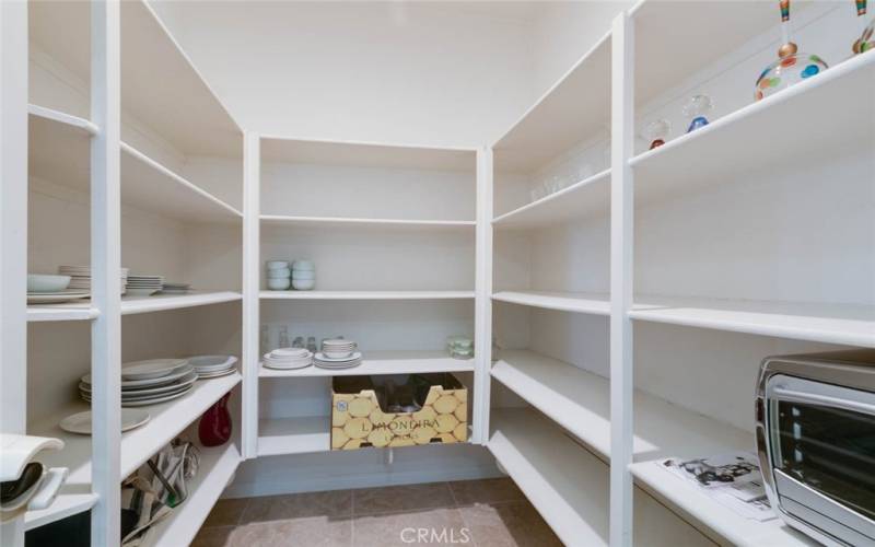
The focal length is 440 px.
Query: What's the camera depth reading for the newspaper on shelf @ (727, 481)?
(A) 0.89 metres
(B) 0.10 metres
(C) 0.43 metres
(D) 0.21 metres
Result: A
Query: As seen in the photo, which lies farther from the camera: the white dinner plate @ (85, 421) or the cardboard box @ (397, 427)?
(A) the cardboard box
(B) the white dinner plate
Result: A
Query: Tell me the distance from the viewpoint to the vertical shelf support post @ (252, 289).
(A) 1.06 metres
(B) 1.64 metres
Result: B
Query: closer to camera: the point at (726, 260) or the point at (353, 463)?
(A) the point at (726, 260)
(B) the point at (353, 463)
Result: A
